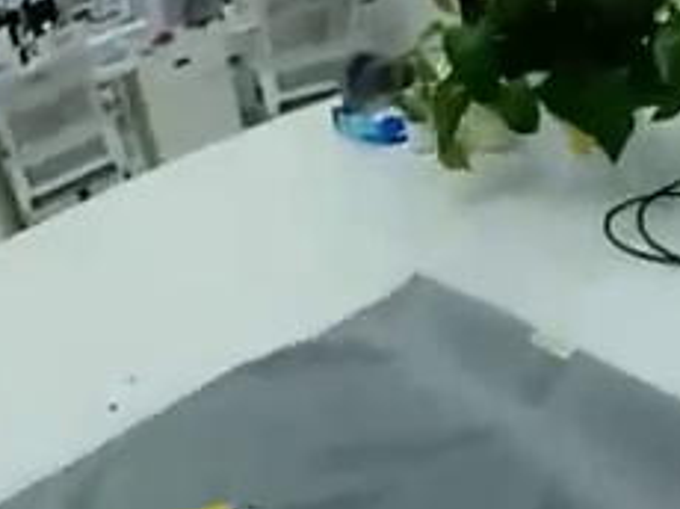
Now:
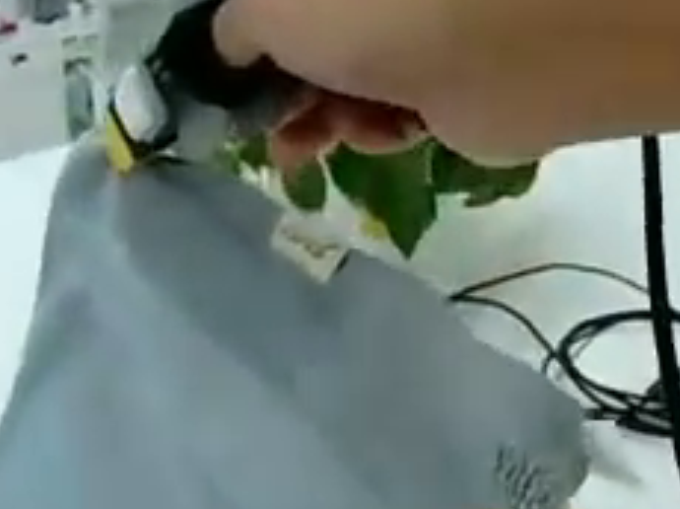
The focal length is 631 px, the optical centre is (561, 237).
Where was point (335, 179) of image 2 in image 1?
[545, 103]
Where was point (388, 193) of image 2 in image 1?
[590, 109]
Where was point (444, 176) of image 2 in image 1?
[639, 89]
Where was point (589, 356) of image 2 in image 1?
out of view
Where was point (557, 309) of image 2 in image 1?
out of view
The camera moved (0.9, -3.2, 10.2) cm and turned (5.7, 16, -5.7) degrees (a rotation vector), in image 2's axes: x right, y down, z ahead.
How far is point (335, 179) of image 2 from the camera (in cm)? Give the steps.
In image 1: (545, 103)
Lens distortion: too large to triangulate
Estimated depth ≈ 49.7 cm
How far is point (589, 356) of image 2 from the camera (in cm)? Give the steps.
In image 1: out of view, so can't triangulate
Estimated depth ≈ 52.2 cm
